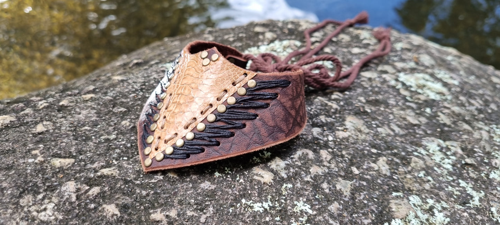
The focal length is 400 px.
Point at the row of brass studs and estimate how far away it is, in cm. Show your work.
Pixel: (200, 124)
Edge pixels: (144, 161), (254, 80)
Apparent span = √((254 − 144)² + (161 − 80)²) = 137 px
True span ≈ 8.7 cm
Distance = focal length × true span / apparent span = 400 × 8.7 / 137 = 25.4 cm
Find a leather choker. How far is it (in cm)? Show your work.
Pixel: (235, 100)
Edge pixels: (139, 138), (389, 40)
Apparent span = √((389 − 139)² + (138 − 40)²) = 269 px
True span ≈ 17.6 cm
Distance = focal length × true span / apparent span = 400 × 17.6 / 269 = 26.2 cm
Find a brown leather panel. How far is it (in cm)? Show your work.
Pixel: (258, 129)
Edge pixels: (145, 170), (303, 97)
Apparent span = √((303 − 145)² + (170 − 97)²) = 174 px
True span ≈ 11.4 cm
Distance = focal length × true span / apparent span = 400 × 11.4 / 174 = 26.2 cm
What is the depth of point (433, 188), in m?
0.290
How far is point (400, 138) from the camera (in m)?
0.329
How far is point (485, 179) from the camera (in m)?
0.309
